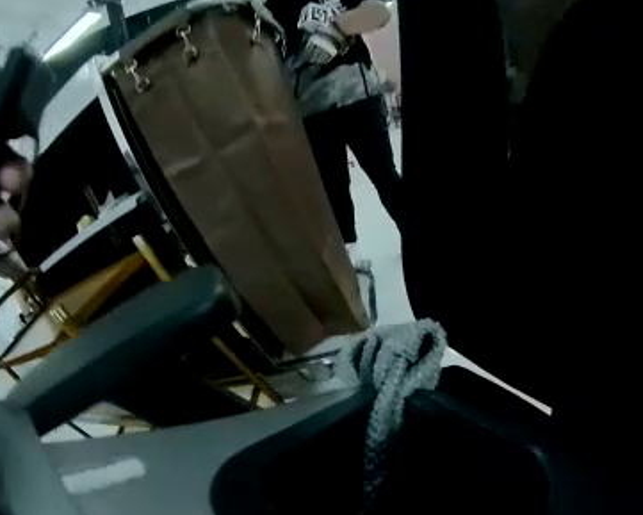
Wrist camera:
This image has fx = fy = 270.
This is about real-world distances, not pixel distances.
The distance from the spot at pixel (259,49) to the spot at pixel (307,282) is twenty-two inches.
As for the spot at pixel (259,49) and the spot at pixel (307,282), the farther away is the spot at pixel (307,282).
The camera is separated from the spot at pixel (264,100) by twenty-one inches.
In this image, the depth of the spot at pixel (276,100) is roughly twenty-two inches.
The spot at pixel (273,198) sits twenty-four inches from the camera.
